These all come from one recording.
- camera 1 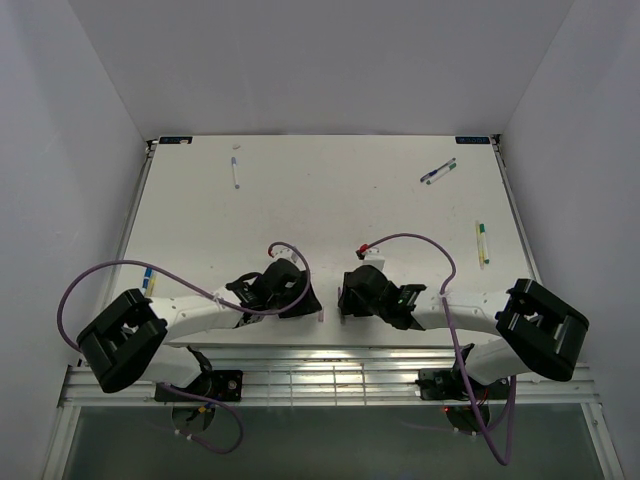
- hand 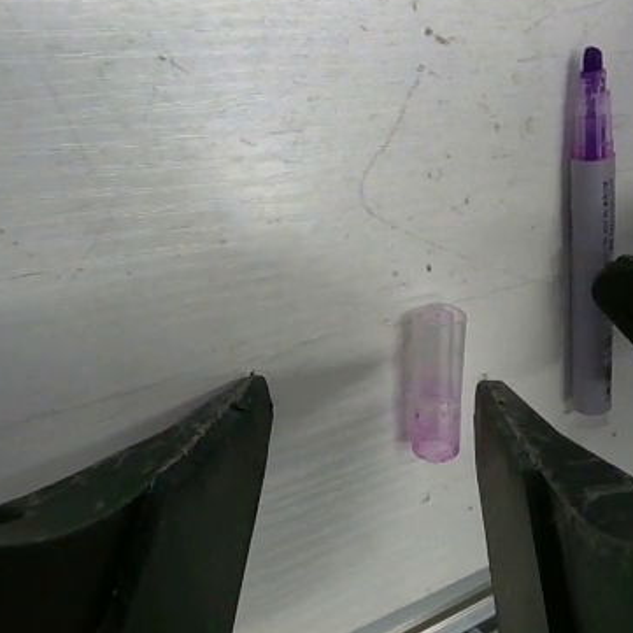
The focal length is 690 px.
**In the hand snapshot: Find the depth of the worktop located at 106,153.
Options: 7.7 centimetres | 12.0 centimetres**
12.0 centimetres

